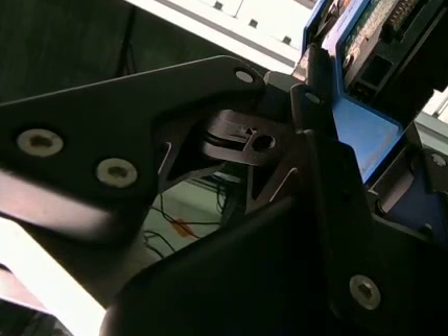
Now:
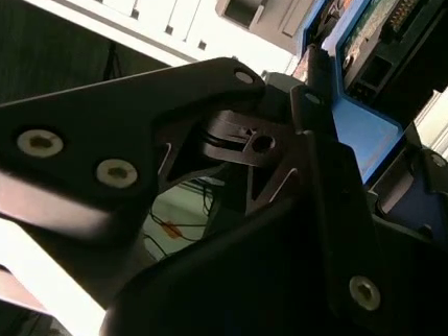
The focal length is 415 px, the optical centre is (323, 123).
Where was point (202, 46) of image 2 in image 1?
[253, 24]
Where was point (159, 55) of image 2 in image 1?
[206, 33]
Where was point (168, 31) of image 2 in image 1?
[217, 7]
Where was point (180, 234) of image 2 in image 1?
[190, 232]
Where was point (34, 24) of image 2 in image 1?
[45, 14]
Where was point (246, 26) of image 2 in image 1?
out of view
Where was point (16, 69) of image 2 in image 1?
[24, 61]
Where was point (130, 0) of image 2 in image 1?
out of view
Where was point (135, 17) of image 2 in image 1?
out of view
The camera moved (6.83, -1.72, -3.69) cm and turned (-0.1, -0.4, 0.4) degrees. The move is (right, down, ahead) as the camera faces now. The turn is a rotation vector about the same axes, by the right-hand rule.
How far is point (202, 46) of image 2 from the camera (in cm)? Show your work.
Same point in image 1: (253, 24)
Lens distortion: small
With the camera's turn undone = (253, 24) rotated by (0.1, 0.4, -0.4) degrees = (255, 24)
Disparity in x = 255 - 202 = 53 px
Pixels from centre = 255 - 323 = -68 px
Depth = (focal length * move right - pixels from centre * move ahead) / disparity = (415 * 6.83 - (-68) * (-3.69)) / 53 = (2834.45 - 250.92) / 53 = 2583.53 / 53 = 48.7 cm
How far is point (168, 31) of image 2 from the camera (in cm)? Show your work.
Same point in image 1: (217, 7)
Lens distortion: small
With the camera's turn undone = (217, 7) rotated by (0.1, 0.4, -0.4) degrees = (219, 7)
Disparity in x = 219 - 168 = 51 px
Pixels from centre = 219 - 323 = -104 px
Depth = (focal length * move right - pixels from centre * move ahead) / disparity = (415 * 6.83 - (-104) * (-3.69)) / 51 = (2834.45 - 383.76) / 51 = 2450.69 / 51 = 48.1 cm
